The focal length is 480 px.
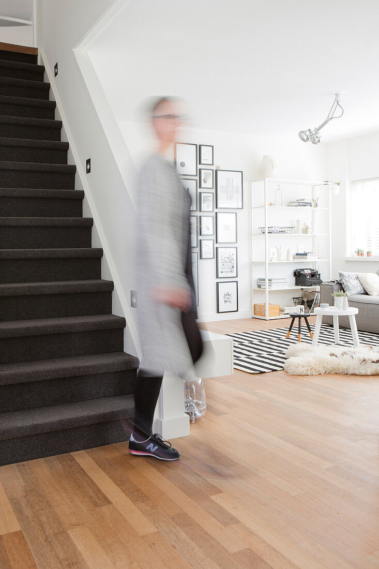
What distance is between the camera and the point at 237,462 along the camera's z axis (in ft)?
7.61

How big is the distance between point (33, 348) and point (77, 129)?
1902 millimetres

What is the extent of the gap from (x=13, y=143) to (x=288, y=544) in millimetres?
3392

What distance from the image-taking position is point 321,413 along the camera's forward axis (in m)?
3.07

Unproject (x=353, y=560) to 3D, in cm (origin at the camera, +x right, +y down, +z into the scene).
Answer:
(52, 88, 154)

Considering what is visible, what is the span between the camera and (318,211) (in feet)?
27.2

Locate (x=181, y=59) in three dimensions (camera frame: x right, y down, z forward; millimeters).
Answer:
(-79, -2135, 4602)

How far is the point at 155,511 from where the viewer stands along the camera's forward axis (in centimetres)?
186

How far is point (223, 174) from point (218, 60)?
2731 millimetres

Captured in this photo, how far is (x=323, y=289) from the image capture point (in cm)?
680

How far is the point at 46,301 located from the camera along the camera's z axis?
2938mm

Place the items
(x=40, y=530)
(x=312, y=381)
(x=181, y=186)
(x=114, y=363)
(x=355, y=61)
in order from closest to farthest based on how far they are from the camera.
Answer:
1. (x=40, y=530)
2. (x=181, y=186)
3. (x=114, y=363)
4. (x=312, y=381)
5. (x=355, y=61)

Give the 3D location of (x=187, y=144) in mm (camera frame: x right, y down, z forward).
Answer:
(-22, -2025, 7008)

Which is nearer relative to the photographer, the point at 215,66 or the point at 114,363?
the point at 114,363

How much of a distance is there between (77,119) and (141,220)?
209 centimetres

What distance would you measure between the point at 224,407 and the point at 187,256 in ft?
4.74

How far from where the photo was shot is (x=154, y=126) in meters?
2.17

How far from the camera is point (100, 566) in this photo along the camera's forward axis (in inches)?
60.6

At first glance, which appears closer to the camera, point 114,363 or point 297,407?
point 114,363

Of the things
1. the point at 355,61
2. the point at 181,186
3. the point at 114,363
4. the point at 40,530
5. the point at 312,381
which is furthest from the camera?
the point at 355,61

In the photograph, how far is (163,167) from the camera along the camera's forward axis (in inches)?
80.7

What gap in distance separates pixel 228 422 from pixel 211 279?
4.47 meters

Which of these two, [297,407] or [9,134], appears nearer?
[297,407]
